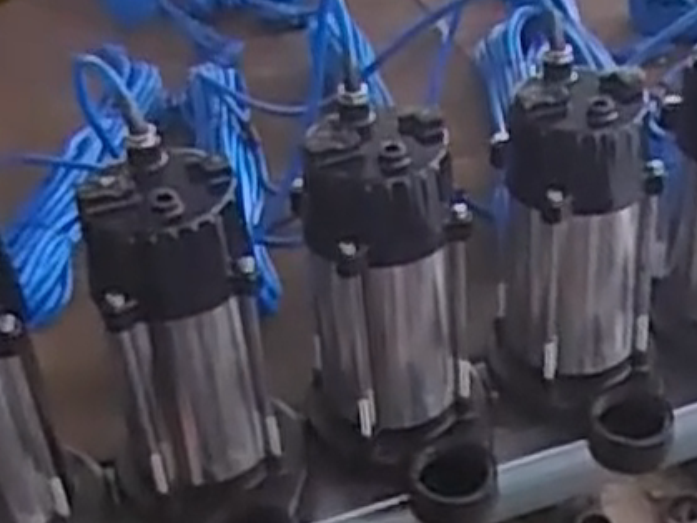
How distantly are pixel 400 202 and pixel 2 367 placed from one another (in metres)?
0.23

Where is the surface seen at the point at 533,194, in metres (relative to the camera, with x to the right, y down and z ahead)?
(0.117, -0.043, 0.753)

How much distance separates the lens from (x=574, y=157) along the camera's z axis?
2.348ft

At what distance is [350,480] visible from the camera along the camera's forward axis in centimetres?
79.1

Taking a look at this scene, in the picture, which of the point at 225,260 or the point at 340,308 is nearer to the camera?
the point at 225,260

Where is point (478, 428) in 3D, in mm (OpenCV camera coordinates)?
(87, 112, 804)

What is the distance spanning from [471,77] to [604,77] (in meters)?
0.50

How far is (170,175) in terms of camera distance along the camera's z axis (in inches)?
26.98

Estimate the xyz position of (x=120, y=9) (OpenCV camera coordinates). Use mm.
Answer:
(-236, -263, 1267)

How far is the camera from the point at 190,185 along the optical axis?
676 mm

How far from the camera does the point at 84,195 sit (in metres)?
0.66

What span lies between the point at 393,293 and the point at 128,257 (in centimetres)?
19.8

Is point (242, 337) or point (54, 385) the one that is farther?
point (54, 385)

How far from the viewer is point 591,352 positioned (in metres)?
0.80

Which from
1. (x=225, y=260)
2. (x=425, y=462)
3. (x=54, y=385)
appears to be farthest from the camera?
(x=54, y=385)

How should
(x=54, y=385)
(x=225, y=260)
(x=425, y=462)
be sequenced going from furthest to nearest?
1. (x=54, y=385)
2. (x=425, y=462)
3. (x=225, y=260)

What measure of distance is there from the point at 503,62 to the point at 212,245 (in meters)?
0.55

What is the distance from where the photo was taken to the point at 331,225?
688 millimetres

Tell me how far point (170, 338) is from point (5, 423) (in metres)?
0.11

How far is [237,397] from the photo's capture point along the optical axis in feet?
2.44

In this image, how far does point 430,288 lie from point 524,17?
439 mm

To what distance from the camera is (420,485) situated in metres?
0.75
